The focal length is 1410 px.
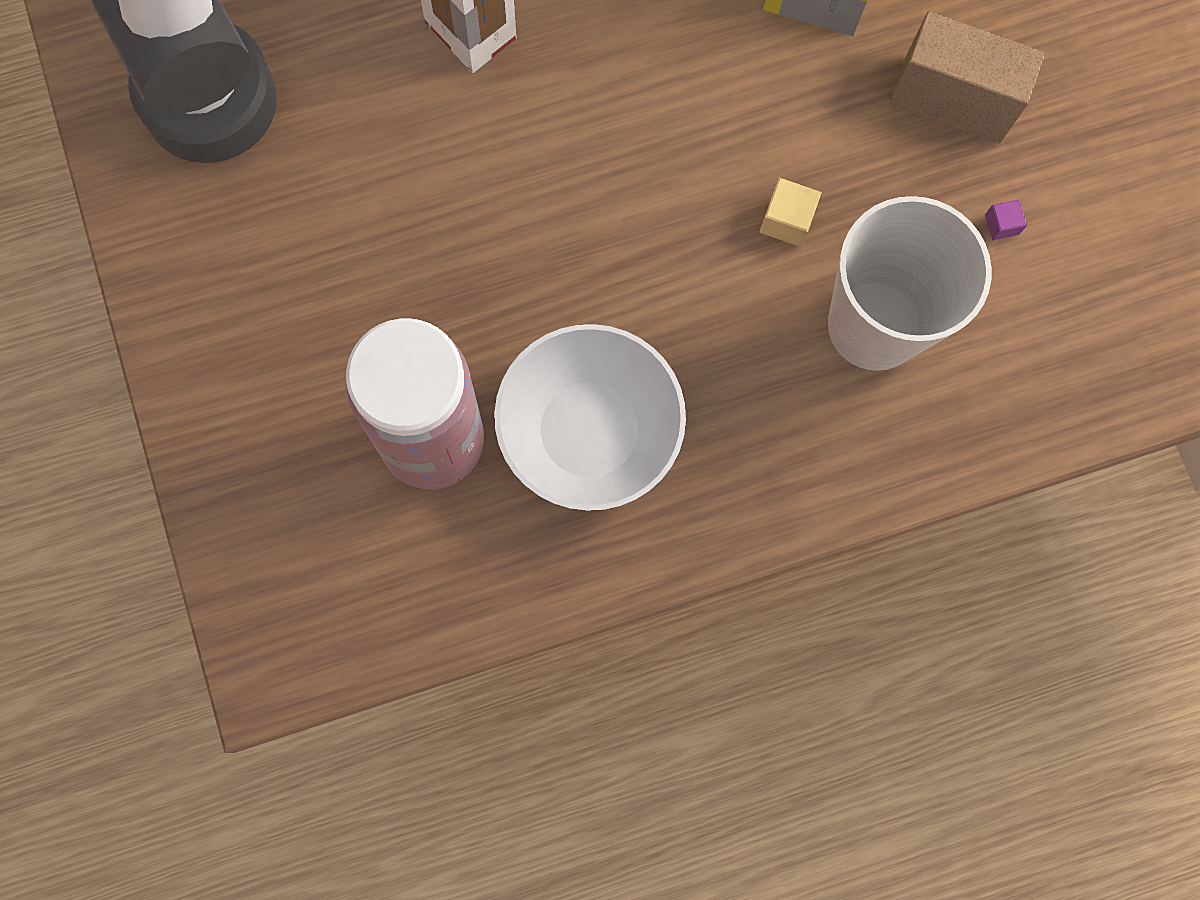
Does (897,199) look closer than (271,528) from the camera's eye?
Yes

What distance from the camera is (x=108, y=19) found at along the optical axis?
2.521ft

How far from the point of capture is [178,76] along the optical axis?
768 mm

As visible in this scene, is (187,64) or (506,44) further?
(506,44)

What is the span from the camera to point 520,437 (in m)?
0.819

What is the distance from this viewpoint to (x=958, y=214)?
0.760 metres

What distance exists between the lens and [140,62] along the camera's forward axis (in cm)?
75.8

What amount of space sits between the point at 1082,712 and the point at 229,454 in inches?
37.48

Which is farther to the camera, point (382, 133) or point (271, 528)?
point (382, 133)

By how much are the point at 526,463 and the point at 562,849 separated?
2.236ft

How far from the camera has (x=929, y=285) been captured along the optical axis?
824mm

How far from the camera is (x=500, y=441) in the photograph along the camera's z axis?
0.795 meters

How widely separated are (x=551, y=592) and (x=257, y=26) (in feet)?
1.315

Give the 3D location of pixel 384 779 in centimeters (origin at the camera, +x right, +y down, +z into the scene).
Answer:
(-21.2, 32.3, 138.7)

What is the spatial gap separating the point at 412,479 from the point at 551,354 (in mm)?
109

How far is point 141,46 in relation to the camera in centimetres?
75.5

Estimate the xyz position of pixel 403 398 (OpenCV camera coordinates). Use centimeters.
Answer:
(-9.5, -2.5, 68.4)
